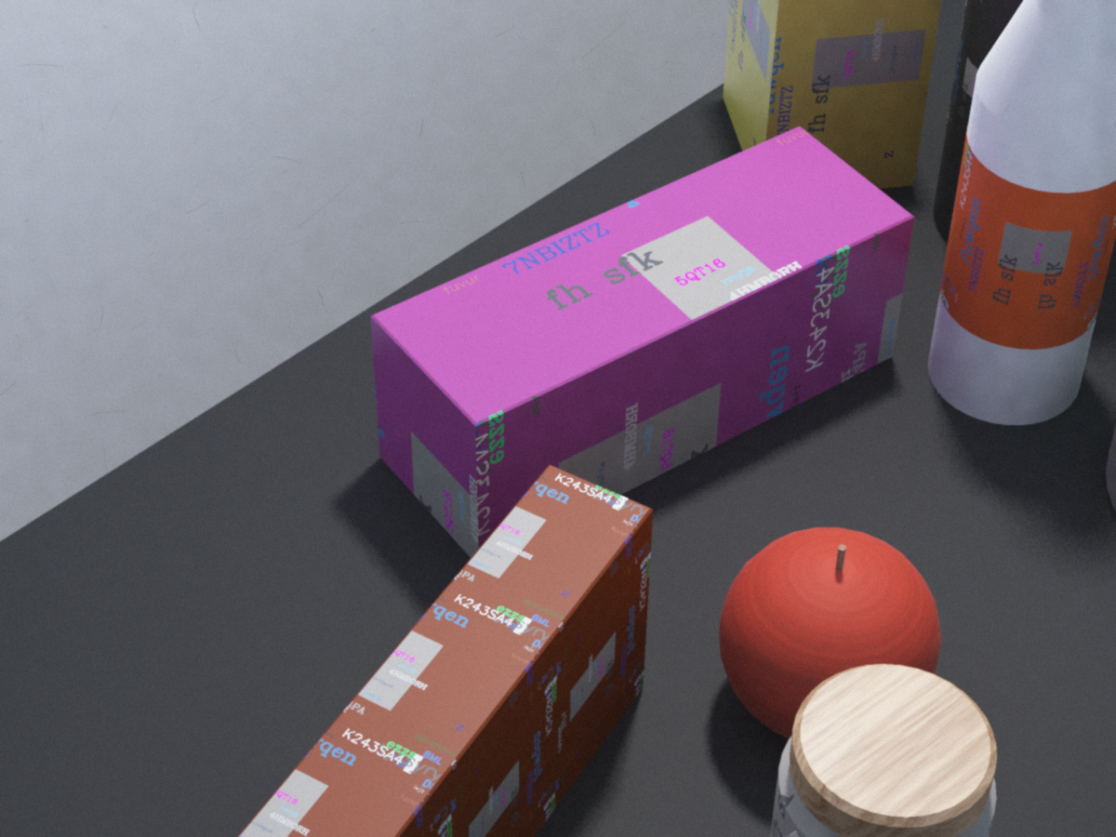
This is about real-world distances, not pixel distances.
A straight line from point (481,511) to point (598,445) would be 0.051 m long.
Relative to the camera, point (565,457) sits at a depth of 0.812 m.
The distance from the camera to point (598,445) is 0.819 m.
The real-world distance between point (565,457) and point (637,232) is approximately 0.093 m.
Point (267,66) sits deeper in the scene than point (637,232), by 0.504 m.
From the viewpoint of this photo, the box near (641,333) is 0.804 m away.
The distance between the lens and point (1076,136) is 0.779 m.
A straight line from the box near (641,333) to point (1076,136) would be 0.165 m long.
